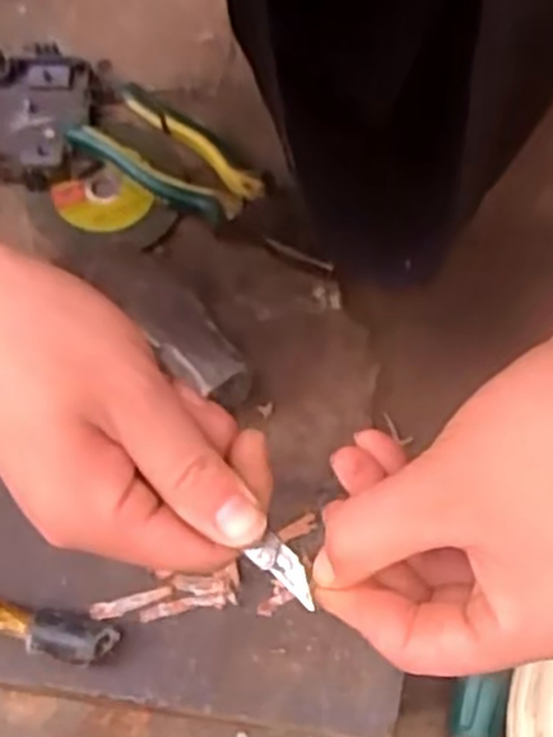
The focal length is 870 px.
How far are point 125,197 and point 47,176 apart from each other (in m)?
0.05

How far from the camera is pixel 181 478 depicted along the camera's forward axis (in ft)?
0.87

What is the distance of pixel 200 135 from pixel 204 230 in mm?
60

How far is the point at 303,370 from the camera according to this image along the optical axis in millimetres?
544

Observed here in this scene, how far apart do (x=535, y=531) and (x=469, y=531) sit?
0.057 feet

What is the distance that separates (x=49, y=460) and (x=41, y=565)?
193 millimetres

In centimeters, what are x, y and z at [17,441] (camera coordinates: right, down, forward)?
(-7.4, 2.3, 26.2)

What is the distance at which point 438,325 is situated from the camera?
1.818ft

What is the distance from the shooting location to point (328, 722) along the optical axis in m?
0.38

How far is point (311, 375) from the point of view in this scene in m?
0.54

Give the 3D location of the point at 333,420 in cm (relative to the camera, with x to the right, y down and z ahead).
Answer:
(3.5, 3.3, 52.7)

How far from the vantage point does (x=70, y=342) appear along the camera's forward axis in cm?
26.2

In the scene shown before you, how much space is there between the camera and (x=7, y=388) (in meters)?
0.26

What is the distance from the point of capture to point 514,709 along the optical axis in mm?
385

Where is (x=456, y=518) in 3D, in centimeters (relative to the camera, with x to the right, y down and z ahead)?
(4.8, 4.0, 22.5)

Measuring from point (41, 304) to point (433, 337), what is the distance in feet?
1.07

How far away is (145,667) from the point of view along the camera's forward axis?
0.40 meters

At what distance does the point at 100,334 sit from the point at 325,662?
0.21 meters
